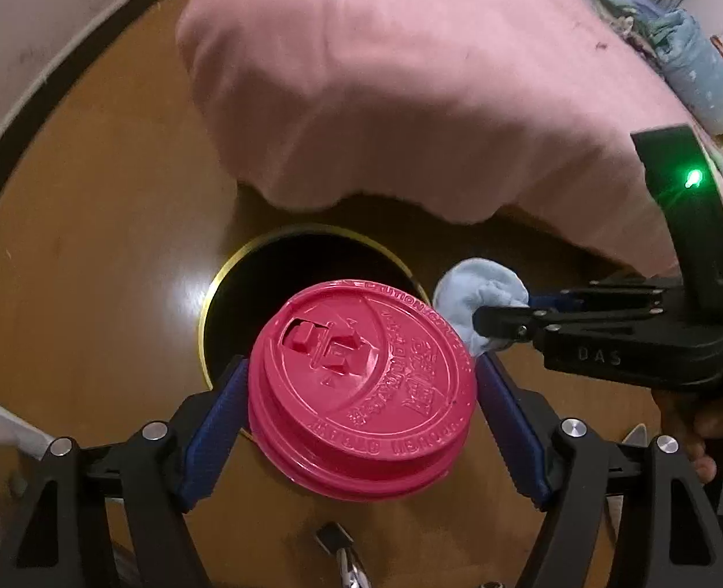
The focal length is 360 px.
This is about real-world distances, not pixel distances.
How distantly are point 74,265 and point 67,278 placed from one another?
2.8cm

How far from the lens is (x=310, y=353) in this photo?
112 millimetres

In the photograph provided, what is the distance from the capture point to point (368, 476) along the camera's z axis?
9.6 centimetres

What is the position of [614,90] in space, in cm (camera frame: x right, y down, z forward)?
(45.3, -35.0, 43.5)

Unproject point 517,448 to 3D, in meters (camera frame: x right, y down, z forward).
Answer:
(0.041, 0.042, 0.082)

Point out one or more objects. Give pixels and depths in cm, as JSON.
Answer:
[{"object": "red plastic cup lid", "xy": [362, 398], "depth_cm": 10.5}]

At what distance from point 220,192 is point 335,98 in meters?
0.403

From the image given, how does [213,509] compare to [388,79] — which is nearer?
[388,79]

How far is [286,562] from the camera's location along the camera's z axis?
45.0 centimetres

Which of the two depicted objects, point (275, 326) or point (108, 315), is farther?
point (108, 315)

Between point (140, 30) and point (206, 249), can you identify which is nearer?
point (206, 249)

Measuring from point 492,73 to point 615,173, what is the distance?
231mm

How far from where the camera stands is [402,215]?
69.3 cm

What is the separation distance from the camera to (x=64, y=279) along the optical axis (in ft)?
1.528

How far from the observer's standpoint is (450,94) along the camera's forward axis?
0.281 metres

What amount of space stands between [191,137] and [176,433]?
0.724m

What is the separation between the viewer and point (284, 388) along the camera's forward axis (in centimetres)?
10.0

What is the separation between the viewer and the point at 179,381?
1.610 feet
